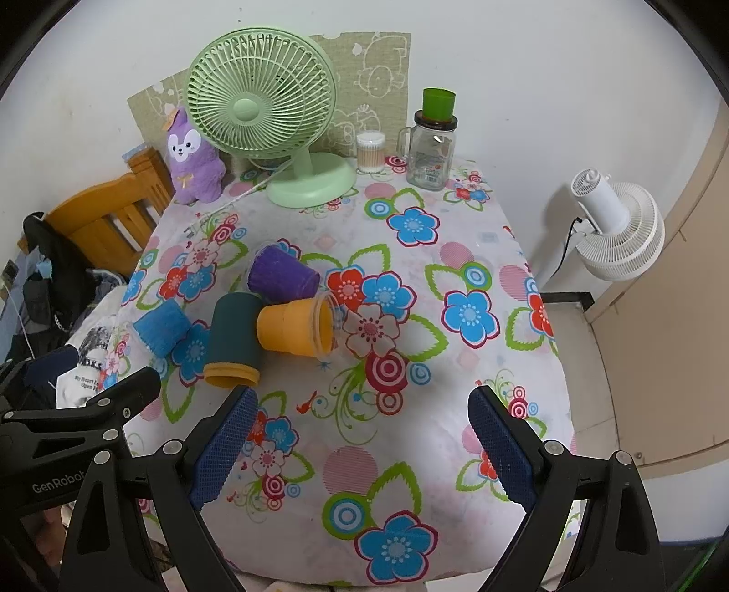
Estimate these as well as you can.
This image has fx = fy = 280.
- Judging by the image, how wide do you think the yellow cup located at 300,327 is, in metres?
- Just about 0.058 metres.
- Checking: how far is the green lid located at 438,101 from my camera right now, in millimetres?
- Close to 331 millimetres.
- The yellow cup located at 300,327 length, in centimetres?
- That's around 9.4 centimetres.
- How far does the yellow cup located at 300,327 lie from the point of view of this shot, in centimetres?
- Roughly 27.8 centimetres.
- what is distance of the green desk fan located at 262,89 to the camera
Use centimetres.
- Somewhere near 23.8 centimetres.
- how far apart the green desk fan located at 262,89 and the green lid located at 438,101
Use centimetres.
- It's about 26.1 centimetres.
